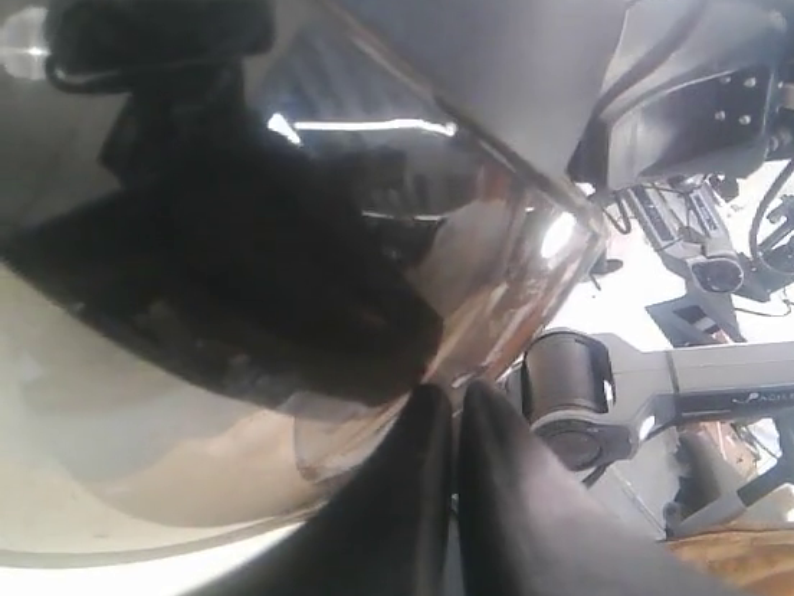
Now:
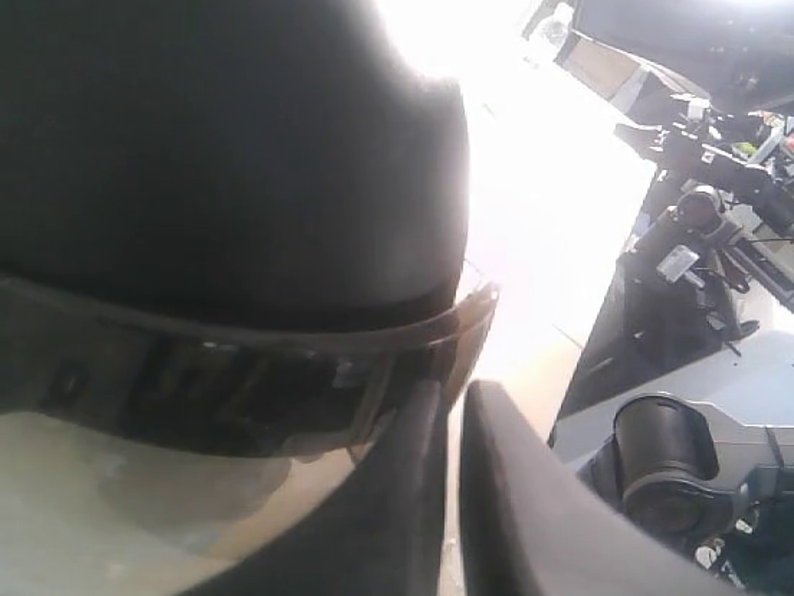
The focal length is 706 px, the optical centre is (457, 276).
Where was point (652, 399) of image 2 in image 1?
[572, 333]
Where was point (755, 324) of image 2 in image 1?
[619, 263]
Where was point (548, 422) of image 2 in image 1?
hidden
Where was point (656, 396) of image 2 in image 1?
[576, 331]
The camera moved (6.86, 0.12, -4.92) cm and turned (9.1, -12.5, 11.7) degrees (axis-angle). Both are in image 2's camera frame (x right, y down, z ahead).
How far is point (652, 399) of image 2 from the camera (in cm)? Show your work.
Match in image 1: (572, 333)
Lens distortion: small
Without the rotation = (572, 333) rotated by (-9.1, 12.5, -11.7) degrees = (765, 412)
Shift in x = 765 − 652 = 113 px
Pixels from centre = 765 − 457 = 308 px
Depth = (focal length × move right − pixels from centre × move ahead) ÷ shift = (706 × 6.86 − 308 × (-4.92)) ÷ 113 = (4843.16 − (-1515.36)) ÷ 113 = 6358.52 ÷ 113 = 56.3 cm
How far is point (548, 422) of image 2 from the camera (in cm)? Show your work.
Match in image 1: hidden, so can't triangulate
Depth ≈ 71.1 cm
